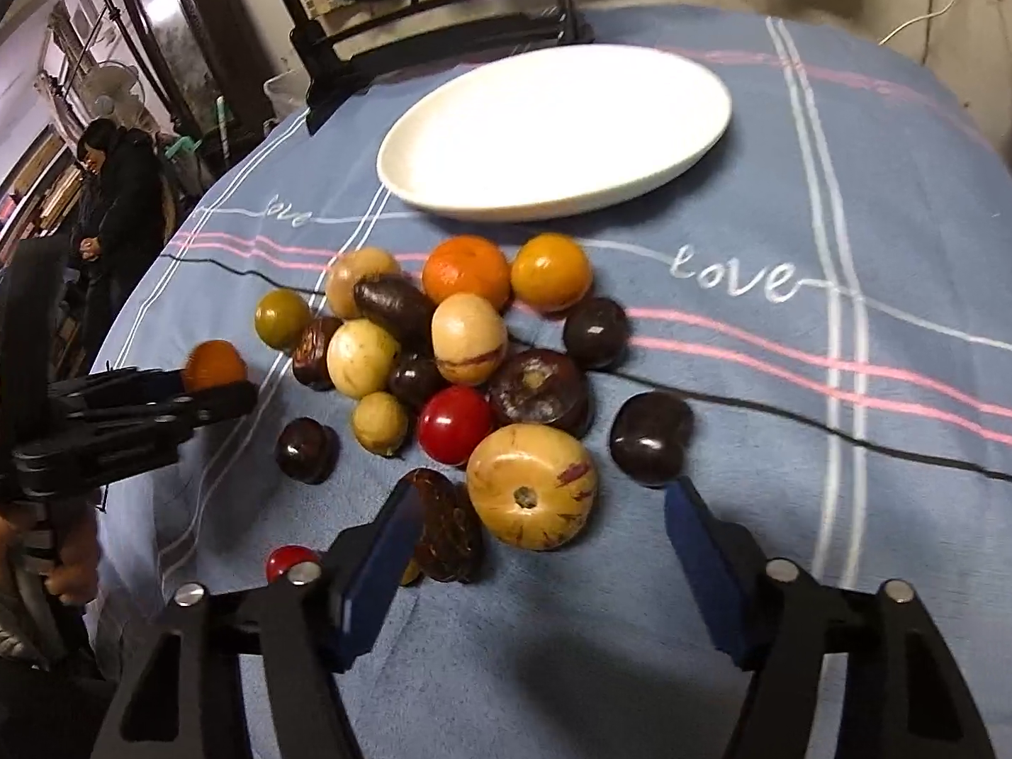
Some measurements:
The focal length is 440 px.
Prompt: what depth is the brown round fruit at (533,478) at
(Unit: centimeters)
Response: Maybe 14.0 cm.

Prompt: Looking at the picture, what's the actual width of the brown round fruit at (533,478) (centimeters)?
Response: 4.4 cm

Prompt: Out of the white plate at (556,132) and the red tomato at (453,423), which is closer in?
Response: The red tomato.

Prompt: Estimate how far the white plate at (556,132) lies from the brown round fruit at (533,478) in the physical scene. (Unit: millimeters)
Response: 262 mm or so.

